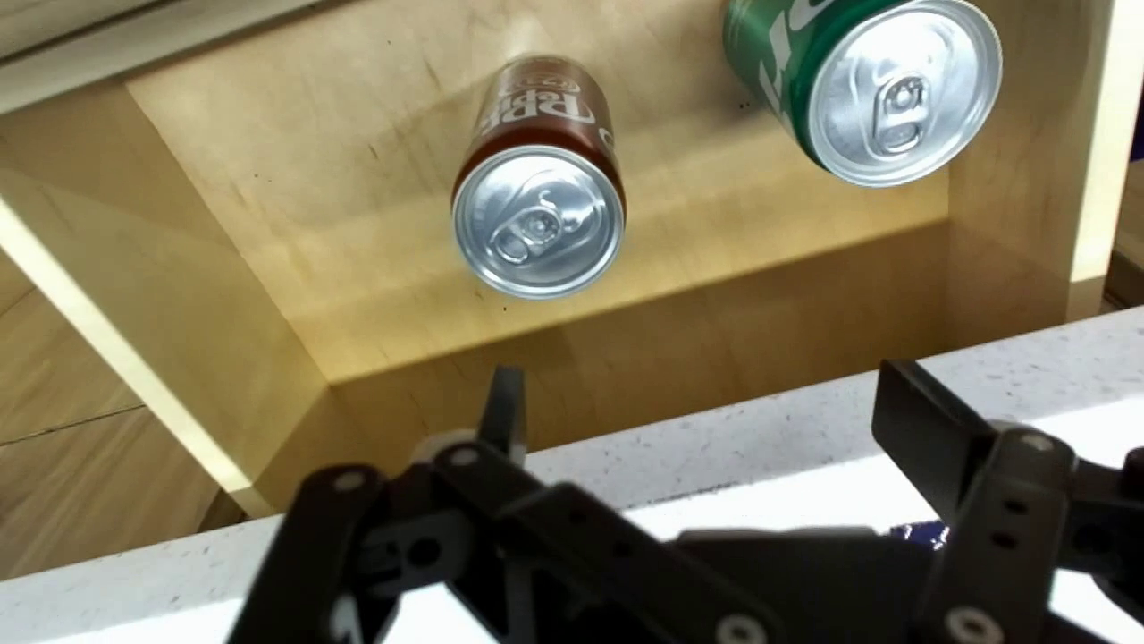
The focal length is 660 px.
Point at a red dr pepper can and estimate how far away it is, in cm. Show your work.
Position in the image: (538, 190)
Edge pixels: (453, 193), (616, 164)
Size in pixels = sqrt((616 - 453)**2 + (193 - 164)**2) = 166 px
Actual size ~ 5.1 cm
Distance = focal length * actual size / size in pixels = 660 * 5.1 / 166 = 20.3 cm
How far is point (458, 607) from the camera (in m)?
0.233
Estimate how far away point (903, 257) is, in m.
0.328
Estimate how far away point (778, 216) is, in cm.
31.5
